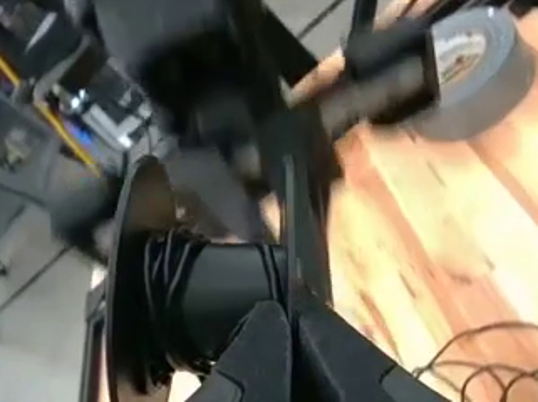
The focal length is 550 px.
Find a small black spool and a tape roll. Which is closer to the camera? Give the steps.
Small black spool: at (173, 335), depth ~ 12.8 cm
Tape roll: at (485, 66), depth ~ 51.2 cm
Depths: 12.8 < 51.2
Answer: small black spool
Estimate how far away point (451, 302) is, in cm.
46.2
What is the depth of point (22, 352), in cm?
287.4
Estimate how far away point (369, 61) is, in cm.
22.4
